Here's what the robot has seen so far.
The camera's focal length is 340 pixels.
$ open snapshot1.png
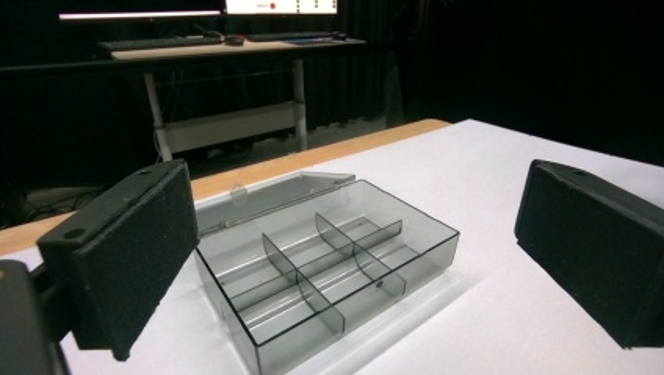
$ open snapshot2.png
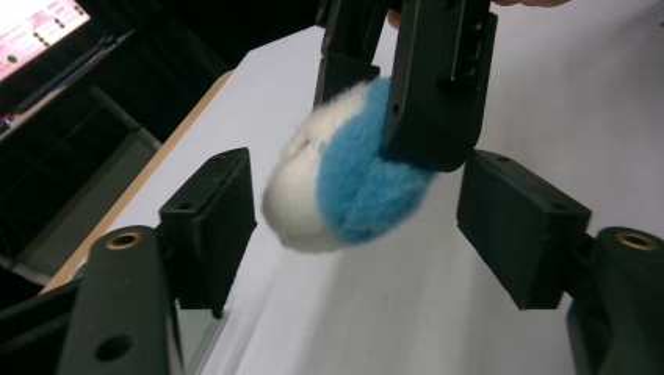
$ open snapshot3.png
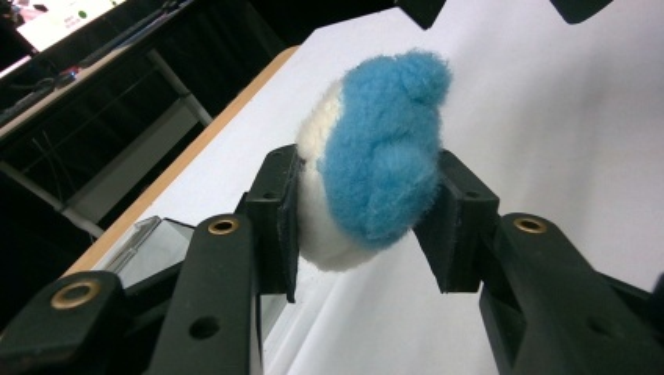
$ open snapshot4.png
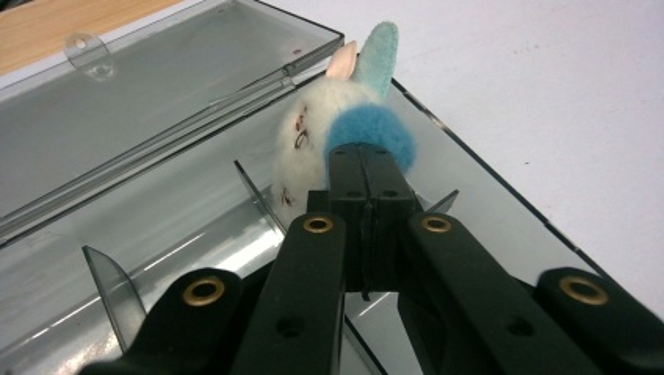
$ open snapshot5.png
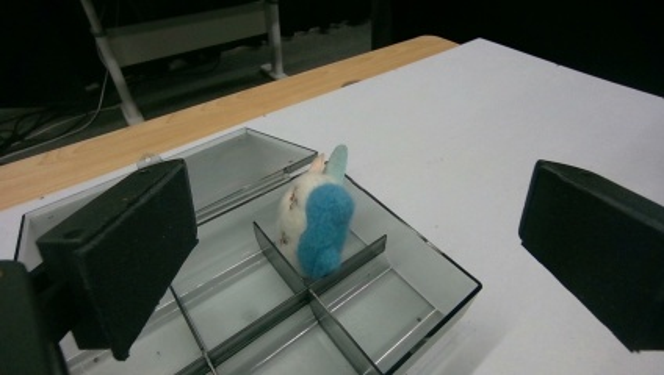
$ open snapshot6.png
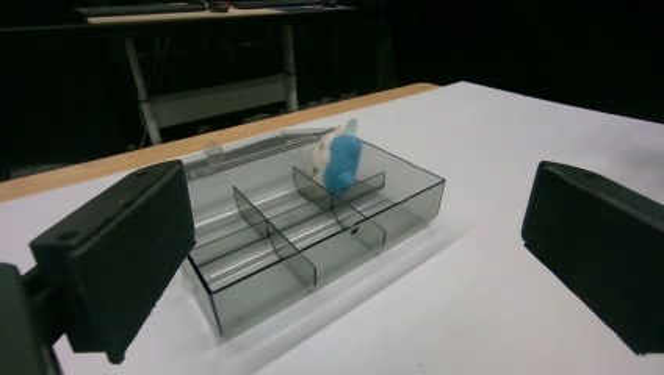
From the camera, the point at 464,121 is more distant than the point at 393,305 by 28.4cm.
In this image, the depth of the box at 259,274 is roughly 17.7cm.
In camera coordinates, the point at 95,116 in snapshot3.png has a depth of 175.0cm.
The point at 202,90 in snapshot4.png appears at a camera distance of 18.5cm.
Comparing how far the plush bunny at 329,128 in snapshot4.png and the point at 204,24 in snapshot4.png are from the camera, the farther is the point at 204,24 in snapshot4.png.
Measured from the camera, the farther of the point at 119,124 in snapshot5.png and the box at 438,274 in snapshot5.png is the point at 119,124 in snapshot5.png.
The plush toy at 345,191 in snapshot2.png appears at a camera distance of 7.9cm.
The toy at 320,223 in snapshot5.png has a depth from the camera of 19.0cm.
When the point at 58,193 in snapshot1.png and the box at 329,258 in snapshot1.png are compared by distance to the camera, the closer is the box at 329,258 in snapshot1.png.
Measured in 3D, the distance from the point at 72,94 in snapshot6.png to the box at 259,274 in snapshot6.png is 174.7cm.
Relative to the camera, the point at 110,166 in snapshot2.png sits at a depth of 165.9cm.
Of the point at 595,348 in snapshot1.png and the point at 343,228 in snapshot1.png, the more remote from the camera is the point at 343,228 in snapshot1.png.
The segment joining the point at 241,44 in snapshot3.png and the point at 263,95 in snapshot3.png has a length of 222.4cm.
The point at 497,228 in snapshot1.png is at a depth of 36.1cm.
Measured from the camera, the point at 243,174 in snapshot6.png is 29.2cm away.
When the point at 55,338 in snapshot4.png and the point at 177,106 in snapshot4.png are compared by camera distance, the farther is the point at 177,106 in snapshot4.png.
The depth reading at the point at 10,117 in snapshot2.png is 116.2cm.
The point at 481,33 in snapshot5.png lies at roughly 97.0cm from the camera.
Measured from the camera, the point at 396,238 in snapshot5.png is 20.4cm away.
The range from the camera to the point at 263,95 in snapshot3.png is 48.6cm.
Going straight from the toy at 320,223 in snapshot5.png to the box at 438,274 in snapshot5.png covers 7.1cm.
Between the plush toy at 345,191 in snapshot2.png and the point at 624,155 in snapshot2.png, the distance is 16.0cm.
